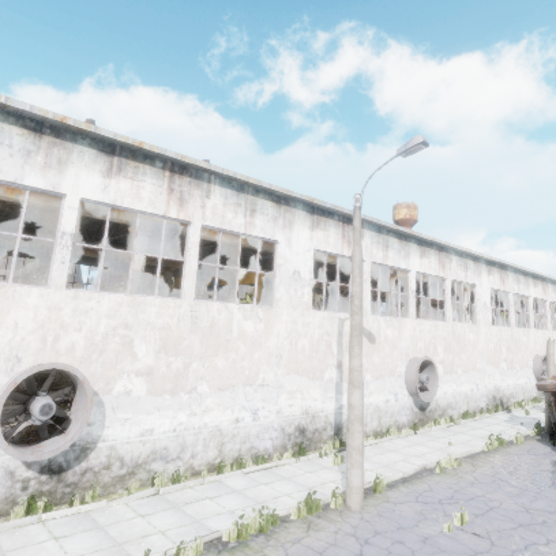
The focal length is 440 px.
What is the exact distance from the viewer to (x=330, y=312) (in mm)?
19391

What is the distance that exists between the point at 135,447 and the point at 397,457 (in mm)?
10168

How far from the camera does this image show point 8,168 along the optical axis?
36.2ft

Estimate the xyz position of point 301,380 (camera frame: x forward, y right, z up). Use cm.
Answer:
(1804, 94, -396)

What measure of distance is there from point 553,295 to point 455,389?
2057cm

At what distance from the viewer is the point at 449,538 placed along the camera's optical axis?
453 inches

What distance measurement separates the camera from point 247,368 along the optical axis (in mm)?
16214

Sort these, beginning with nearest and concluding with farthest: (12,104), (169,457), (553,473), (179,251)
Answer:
(12,104), (169,457), (553,473), (179,251)

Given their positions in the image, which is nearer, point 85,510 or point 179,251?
point 85,510

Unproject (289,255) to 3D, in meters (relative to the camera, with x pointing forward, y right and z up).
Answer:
(17.84, 0.47, 0.99)

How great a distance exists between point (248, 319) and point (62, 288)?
21.6ft

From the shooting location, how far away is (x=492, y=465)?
17825 millimetres

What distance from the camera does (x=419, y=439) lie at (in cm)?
2119

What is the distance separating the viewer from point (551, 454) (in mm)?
19939

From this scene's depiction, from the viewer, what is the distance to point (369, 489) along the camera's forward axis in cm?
1445

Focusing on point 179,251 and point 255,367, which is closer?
point 255,367

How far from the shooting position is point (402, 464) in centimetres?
1731

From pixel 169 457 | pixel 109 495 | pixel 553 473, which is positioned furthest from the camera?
pixel 553 473

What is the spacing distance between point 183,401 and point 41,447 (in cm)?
414

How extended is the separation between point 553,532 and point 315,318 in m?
9.77

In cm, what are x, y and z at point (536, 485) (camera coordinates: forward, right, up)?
(1577, 863, -681)

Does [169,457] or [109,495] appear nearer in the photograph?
[109,495]

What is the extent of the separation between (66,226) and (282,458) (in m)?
11.2
